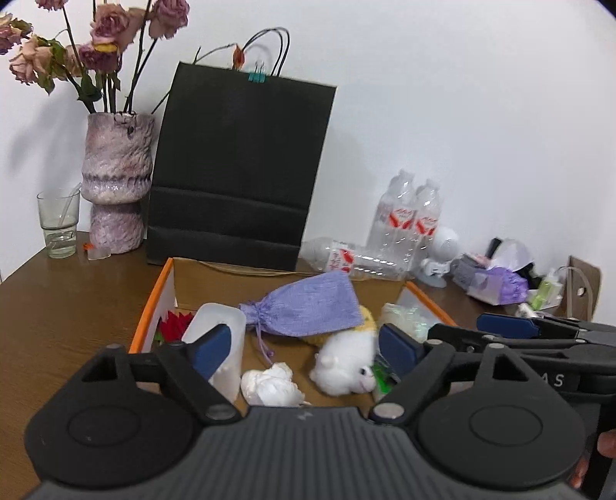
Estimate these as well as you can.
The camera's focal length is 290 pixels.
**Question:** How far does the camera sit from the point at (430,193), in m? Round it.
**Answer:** 0.57 m

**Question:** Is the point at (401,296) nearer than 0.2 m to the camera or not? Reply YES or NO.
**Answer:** NO

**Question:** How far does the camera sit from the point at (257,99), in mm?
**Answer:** 383 mm

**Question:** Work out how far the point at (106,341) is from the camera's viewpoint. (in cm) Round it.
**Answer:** 25 cm

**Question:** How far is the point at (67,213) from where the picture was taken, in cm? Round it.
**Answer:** 36 cm

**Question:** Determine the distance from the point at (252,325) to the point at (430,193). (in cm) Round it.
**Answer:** 47 cm

